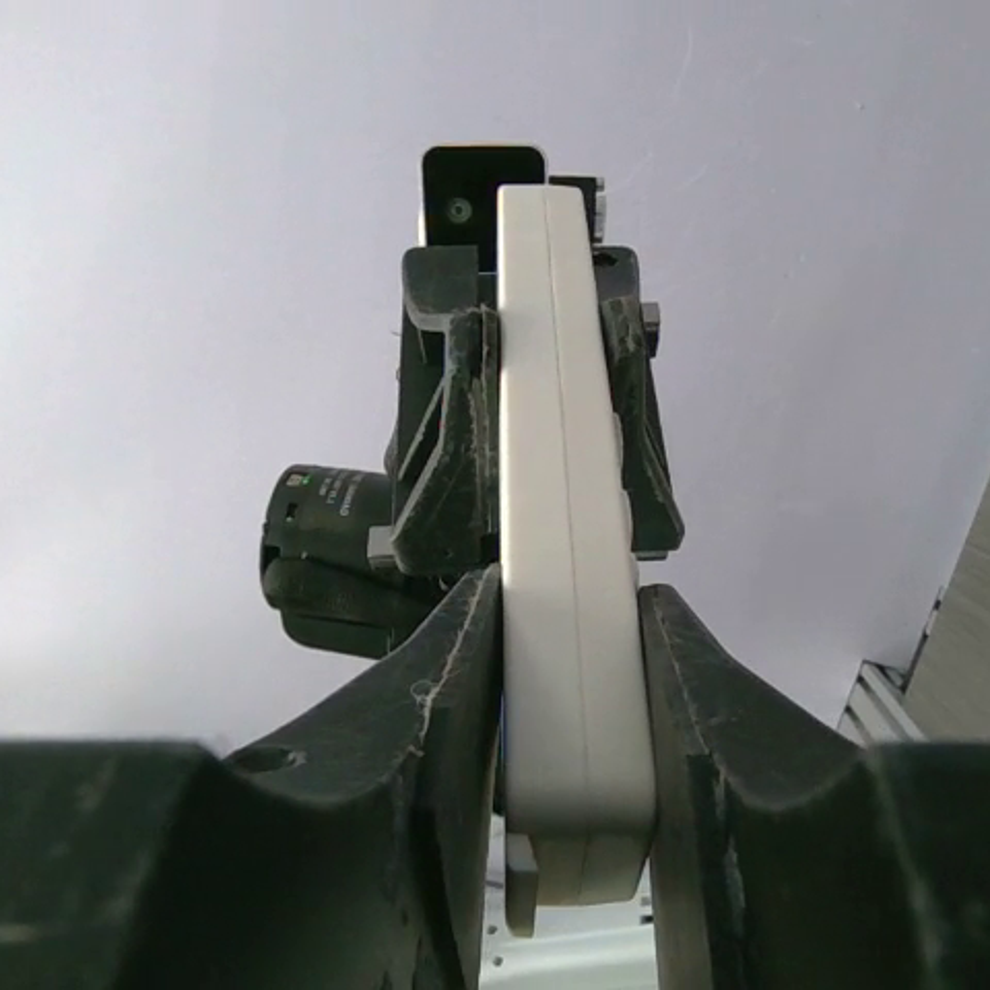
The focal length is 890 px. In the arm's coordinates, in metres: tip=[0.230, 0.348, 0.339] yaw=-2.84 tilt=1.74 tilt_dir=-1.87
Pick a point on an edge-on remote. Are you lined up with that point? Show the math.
Edge-on remote: pixel (562, 514)
Going straight down, the gripper lands: right of the image
Error right in the image ≈ 0.016 m, after correcting for the viewing angle (in raw pixels, the point is left of the landing spot)
Error up in the image ≈ -0.010 m
Image right, in the arm's axes = (cos(yaw), sin(yaw)) = (cos(-2.84), sin(-2.84)) = (-0.955, -0.297)
Image up, in the arm's axes = (-sin(yaw), cos(yaw)) = (0.297, -0.955)
Move = error right × image right + error up × image up = 0.016 × (-0.955, -0.297) + (-0.010) × (0.297, -0.955) = (-0.018, 0.005) m
Target = tip + move = (0.230, 0.348) + (-0.018, 0.005) = (0.212, 0.353) m
Distance to move = √((-0.018)² + 0.005²) = 0.019 m
Lined up (within 0.02 m)? 0.019 < 0.02, so yes
